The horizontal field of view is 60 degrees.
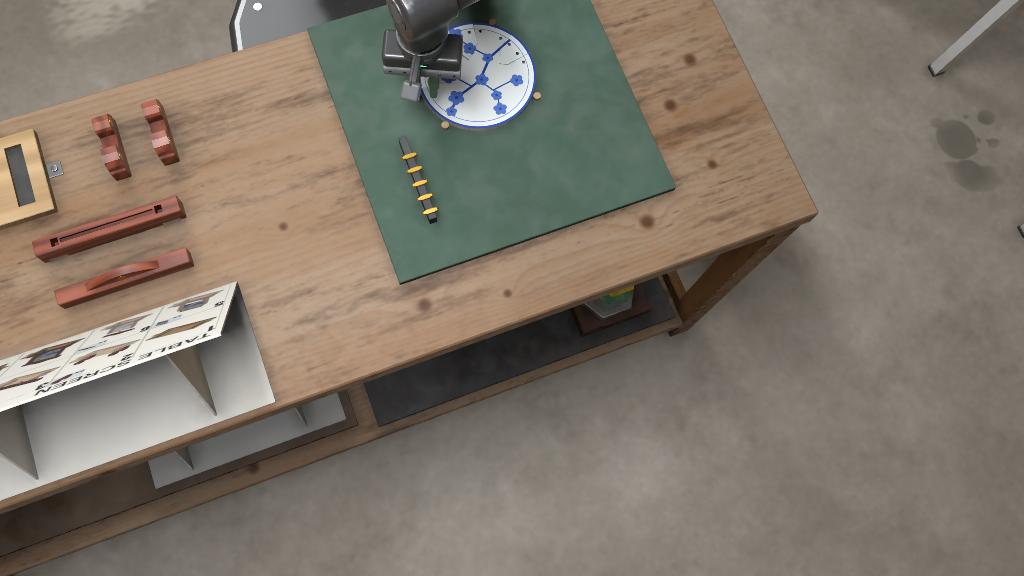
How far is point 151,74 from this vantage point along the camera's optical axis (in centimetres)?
230.9

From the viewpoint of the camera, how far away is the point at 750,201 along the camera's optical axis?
1.41 metres

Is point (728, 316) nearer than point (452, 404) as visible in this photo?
No

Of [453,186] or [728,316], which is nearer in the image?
[453,186]

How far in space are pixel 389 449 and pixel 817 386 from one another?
1.05 m

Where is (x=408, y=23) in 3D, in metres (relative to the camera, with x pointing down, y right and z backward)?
(-0.334, -0.131, -1.119)

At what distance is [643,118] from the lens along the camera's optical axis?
1.43m

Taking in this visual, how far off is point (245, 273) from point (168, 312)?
13.2 cm

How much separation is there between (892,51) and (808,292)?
30.04 inches

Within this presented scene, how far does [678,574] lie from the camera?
203.7 centimetres

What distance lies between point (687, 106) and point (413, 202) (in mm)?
478

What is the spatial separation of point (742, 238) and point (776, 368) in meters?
0.89

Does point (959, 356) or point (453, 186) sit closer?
point (453, 186)

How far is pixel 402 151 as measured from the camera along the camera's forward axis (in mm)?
1384

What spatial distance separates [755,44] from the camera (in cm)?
243.9

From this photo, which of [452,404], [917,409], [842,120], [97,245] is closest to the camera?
[97,245]

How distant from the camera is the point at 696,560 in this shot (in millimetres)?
2048

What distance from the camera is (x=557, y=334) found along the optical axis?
2.02 metres

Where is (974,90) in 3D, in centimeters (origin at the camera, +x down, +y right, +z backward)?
(-54.3, 127.3, -243.9)

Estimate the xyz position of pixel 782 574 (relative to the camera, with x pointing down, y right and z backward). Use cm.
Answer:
(66.3, 62.6, -205.1)

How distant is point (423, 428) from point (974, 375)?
4.504 ft

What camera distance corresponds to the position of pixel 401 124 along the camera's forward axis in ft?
4.60

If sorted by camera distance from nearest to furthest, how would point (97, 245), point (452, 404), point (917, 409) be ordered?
1. point (97, 245)
2. point (452, 404)
3. point (917, 409)
